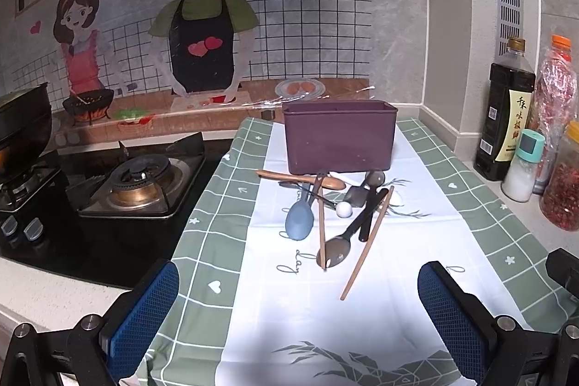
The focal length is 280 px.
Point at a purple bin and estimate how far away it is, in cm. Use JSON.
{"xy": [327, 135], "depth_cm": 44.7}
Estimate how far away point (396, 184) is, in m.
0.451
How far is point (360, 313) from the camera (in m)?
0.245
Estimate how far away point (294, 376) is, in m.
0.187
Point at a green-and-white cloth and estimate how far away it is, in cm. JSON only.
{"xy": [258, 365], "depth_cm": 19.7}
